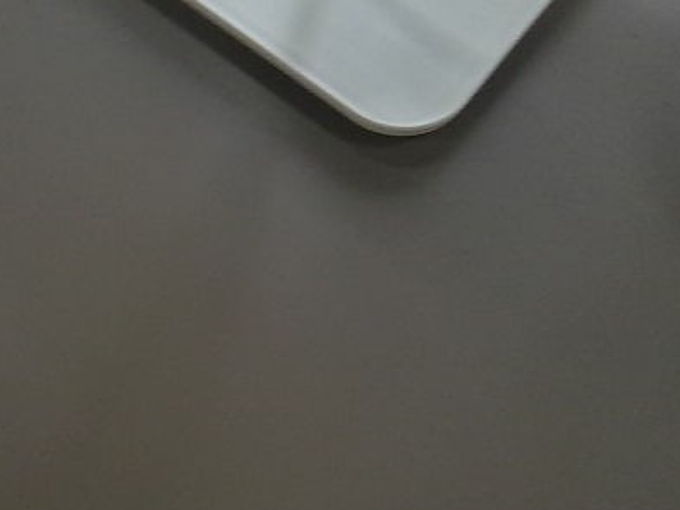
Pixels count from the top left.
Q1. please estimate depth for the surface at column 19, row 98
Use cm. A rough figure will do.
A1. around 35 cm

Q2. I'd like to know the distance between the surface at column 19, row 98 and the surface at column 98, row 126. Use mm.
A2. around 39 mm

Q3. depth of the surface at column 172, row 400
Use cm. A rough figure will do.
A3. around 30 cm

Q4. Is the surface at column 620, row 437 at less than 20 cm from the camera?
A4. no

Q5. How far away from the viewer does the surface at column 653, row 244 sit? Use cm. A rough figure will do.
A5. around 35 cm

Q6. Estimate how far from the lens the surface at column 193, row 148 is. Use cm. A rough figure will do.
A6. around 35 cm

